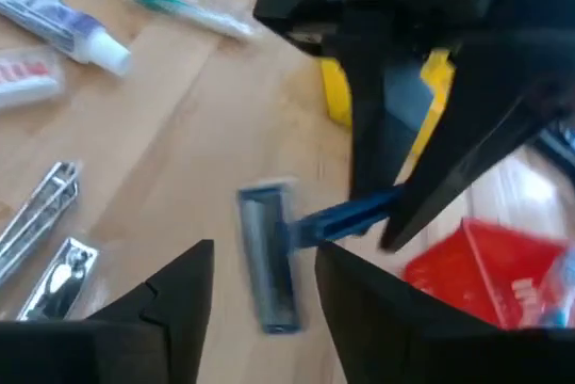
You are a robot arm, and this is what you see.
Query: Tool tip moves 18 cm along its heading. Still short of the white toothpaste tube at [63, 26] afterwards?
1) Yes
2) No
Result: 2
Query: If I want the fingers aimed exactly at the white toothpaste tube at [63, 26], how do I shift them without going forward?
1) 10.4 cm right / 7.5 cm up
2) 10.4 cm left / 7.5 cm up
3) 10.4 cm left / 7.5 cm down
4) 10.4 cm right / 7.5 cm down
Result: 2
